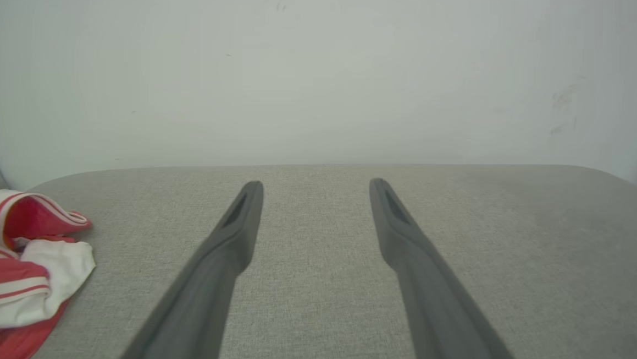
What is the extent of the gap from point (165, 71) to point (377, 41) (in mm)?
438

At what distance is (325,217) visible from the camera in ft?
1.088

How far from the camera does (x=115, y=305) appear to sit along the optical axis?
22.7cm

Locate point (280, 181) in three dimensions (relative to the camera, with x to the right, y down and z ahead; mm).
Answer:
(-58, 3, 414)

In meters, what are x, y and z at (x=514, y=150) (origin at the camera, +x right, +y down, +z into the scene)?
(0.547, -0.082, 0.720)

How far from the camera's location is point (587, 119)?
70.2 centimetres

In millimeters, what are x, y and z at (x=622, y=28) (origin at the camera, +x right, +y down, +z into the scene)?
(772, -382, 589)

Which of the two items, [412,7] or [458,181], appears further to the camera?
[412,7]

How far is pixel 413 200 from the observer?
36.9 cm

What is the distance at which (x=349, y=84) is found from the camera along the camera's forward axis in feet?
1.923

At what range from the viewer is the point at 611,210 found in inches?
14.84

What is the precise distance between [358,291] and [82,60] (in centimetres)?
65.4

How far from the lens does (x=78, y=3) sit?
1.533ft

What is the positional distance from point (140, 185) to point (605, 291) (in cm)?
57.3

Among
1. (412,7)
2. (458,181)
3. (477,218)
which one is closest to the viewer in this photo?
(477,218)

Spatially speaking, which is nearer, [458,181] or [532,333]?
[532,333]

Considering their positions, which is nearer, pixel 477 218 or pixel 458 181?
pixel 477 218

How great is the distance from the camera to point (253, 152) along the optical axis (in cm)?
63.8

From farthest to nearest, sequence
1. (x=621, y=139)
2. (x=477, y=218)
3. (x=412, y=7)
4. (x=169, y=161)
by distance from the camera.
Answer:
(x=621, y=139) > (x=169, y=161) > (x=412, y=7) > (x=477, y=218)

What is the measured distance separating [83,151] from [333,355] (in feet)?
2.277

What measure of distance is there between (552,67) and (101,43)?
100.5cm

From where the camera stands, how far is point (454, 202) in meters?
0.369

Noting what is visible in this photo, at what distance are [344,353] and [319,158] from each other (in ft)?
1.635
